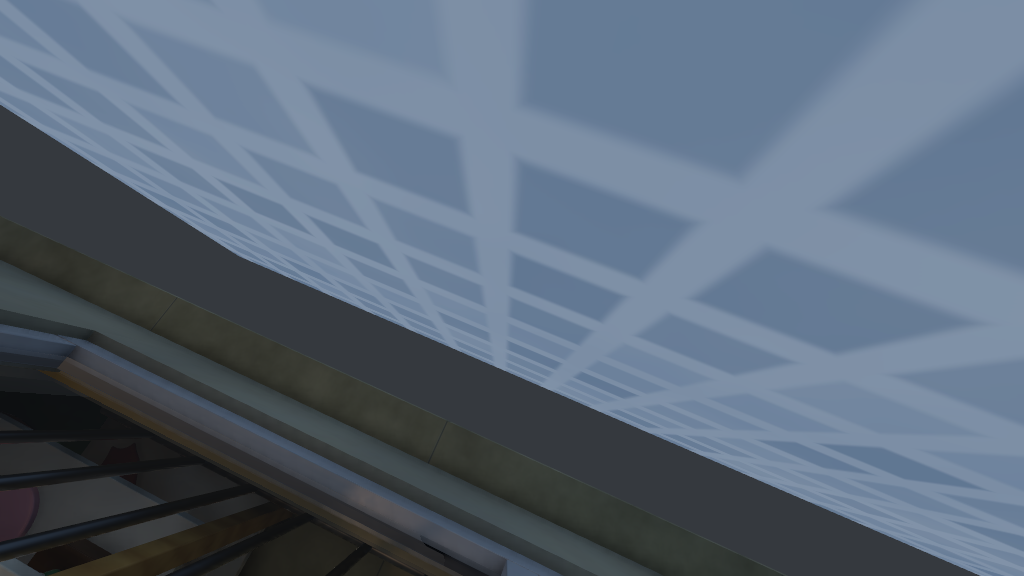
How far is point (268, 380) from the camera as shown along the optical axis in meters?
0.895

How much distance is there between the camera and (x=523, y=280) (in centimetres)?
67.2

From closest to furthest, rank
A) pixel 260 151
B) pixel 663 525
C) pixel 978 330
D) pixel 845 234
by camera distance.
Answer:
pixel 845 234 < pixel 978 330 < pixel 260 151 < pixel 663 525

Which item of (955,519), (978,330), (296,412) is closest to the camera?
(978,330)

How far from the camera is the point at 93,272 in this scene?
985mm

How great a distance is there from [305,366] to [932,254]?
1078 mm

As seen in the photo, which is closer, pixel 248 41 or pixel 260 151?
pixel 248 41

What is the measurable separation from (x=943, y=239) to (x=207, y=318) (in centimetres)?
131.2

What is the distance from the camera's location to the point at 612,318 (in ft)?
2.175

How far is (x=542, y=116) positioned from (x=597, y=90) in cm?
5.7

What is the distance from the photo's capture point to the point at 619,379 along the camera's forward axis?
105.9 cm

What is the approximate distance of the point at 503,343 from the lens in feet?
4.174

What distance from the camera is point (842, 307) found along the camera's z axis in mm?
381

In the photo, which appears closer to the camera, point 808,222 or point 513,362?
point 808,222

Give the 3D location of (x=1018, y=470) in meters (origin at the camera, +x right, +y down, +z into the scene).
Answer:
(0.775, 0.279, 0.553)

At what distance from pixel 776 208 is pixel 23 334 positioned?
3.328 ft

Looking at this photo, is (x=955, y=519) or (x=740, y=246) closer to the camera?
(x=740, y=246)

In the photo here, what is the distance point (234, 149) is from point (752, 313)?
2.928ft

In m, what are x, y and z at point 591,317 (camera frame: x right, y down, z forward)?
(0.154, 0.057, 0.701)

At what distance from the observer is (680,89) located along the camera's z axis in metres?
0.248

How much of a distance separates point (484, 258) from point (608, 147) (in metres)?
0.369

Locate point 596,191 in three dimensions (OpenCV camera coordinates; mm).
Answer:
(87, -100, 374)

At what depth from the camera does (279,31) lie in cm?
35.1
